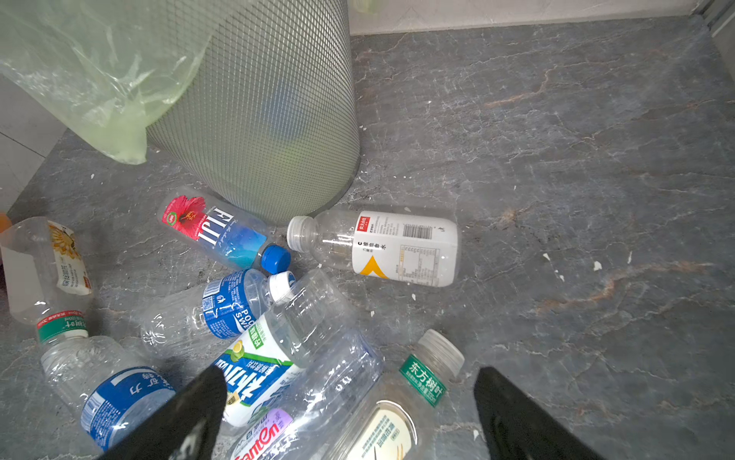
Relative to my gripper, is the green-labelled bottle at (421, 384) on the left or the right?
Confirmed: right.
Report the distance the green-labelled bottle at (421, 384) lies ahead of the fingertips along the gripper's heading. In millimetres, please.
85 mm.
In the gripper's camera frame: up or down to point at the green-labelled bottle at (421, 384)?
Move down in the image.
